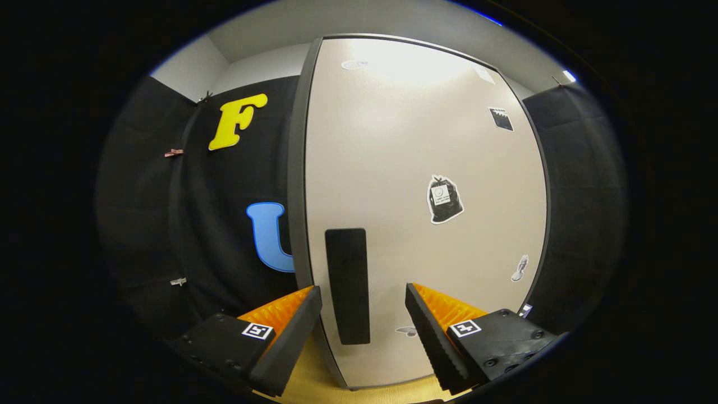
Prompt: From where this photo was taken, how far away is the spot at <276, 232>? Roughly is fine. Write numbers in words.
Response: Twenty-four inches.

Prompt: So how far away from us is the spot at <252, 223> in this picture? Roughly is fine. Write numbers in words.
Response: Twenty-four inches.

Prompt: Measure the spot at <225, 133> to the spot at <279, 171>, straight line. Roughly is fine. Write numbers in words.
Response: Fifteen inches.

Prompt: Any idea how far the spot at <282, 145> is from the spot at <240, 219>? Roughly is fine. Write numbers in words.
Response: Fourteen inches.

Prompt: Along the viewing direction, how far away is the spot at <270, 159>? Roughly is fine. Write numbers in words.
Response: Twenty-four inches.

